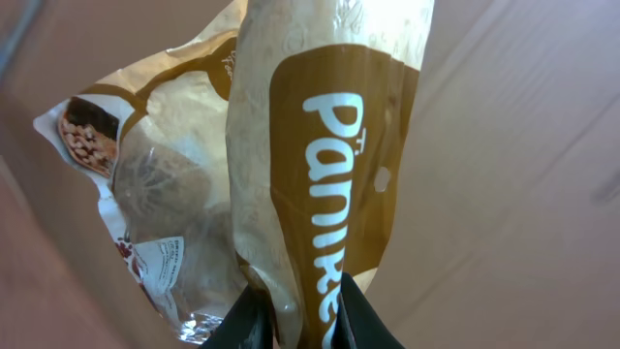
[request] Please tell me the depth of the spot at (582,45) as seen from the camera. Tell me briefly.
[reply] The spot at (582,45) has a depth from the camera of 30.1 cm.
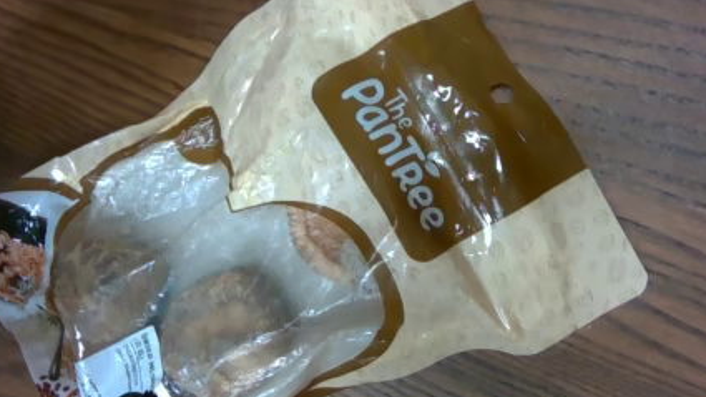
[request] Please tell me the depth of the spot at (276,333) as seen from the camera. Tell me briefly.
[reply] The spot at (276,333) has a depth from the camera of 18.8 cm.
